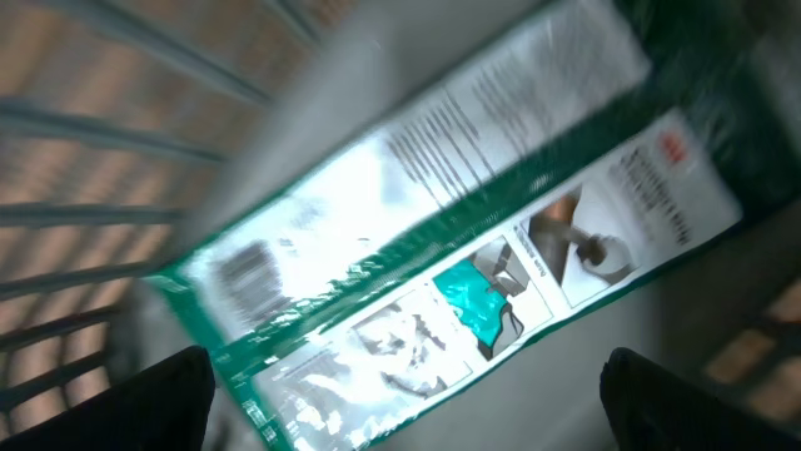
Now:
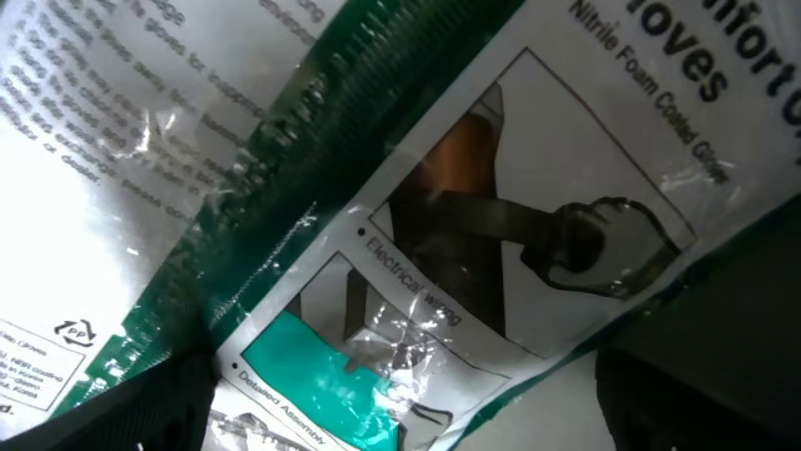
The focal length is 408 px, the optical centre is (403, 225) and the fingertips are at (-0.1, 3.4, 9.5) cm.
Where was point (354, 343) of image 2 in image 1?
[497, 277]
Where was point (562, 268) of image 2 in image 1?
[589, 261]
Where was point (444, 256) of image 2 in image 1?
[547, 243]
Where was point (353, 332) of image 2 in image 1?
[498, 272]
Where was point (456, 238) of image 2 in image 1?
[553, 237]
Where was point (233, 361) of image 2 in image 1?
[425, 282]
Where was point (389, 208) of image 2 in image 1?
[529, 220]
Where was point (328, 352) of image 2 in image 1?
[480, 281]
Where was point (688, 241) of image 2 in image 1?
[638, 265]
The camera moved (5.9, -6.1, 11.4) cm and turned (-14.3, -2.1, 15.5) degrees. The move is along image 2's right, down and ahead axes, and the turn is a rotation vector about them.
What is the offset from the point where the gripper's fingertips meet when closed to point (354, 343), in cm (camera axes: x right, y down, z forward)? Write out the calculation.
Same point in image 1: (497, 277)
Lens distortion: small
Corrected for the turn = (497, 277) rotated by (14.3, 2.1, -15.5) degrees = (510, 146)
Disparity in y = 146 − 343 = -197 px
Pixels from centre = 146 − 225 = -79 px
Depth = (focal length × move down − pixels from centre × move ahead) / disparity = (408 × (-6.1) − (-79) × 11.4) / (-197) = (-2488.8 − (-900.6)) / (-197) = -1588.2 / (-197) = 8.1 cm
Right of the camera = (x − centre x) × depth / focal length = (354 − 403) × 8.1 / 408 = -1.0 cm
Down from the camera = (y − centre y) × depth / focal length = (343 − 225) × 8.1 / 408 = 2.3 cm
Offset = (right, down, depth) − fingertips = (-1.0, 2.3, 8.1) − (-0.1, 3.4, 9.5) = (-0.9, -1.1, -1.4) cm
Would closing now pinch that exact spot? maybe
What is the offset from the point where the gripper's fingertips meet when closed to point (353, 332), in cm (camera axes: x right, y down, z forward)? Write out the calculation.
Same point in image 1: (498, 272)
Lens distortion: small
Corrected for the turn = (498, 272) rotated by (14.3, 2.1, -15.5) degrees = (510, 141)
Disparity in y = 141 − 332 = -191 px
Pixels from centre = 141 − 225 = -84 px
Depth = (focal length × move down − pixels from centre × move ahead) / disparity = (408 × (-6.1) − (-84) × 11.4) / (-191) = (-2488.8 − (-957.6)) / (-191) = -1531.2 / (-191) = 8.0 cm
Right of the camera = (x − centre x) × depth / focal length = (353 − 403) × 8.0 / 408 = -1.0 cm
Down from the camera = (y − centre y) × depth / focal length = (332 − 225) × 8.0 / 408 = 2.1 cm
Offset = (right, down, depth) − fingertips = (-1.0, 2.1, 8.0) − (-0.1, 3.4, 9.5) = (-0.9, -1.3, -1.5) cm
Would closing now pinch that exact spot? maybe
